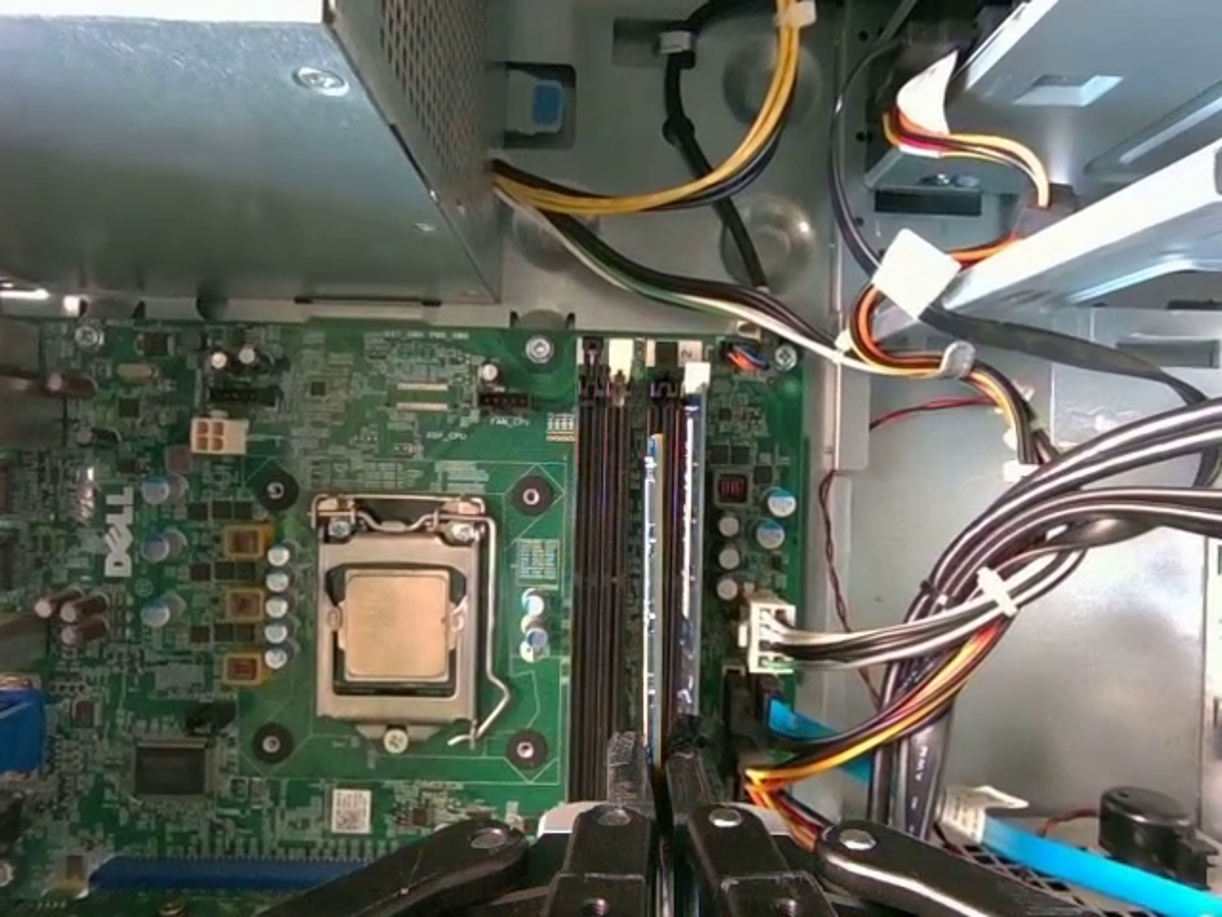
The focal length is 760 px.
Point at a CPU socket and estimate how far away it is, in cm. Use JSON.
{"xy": [405, 562], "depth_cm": 22.0}
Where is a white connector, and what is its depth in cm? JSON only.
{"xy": [766, 610], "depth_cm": 20.5}
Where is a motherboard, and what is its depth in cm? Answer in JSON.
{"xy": [329, 568], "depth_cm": 22.0}
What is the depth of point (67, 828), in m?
0.223
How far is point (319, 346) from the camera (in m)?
0.225
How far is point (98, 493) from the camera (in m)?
0.223
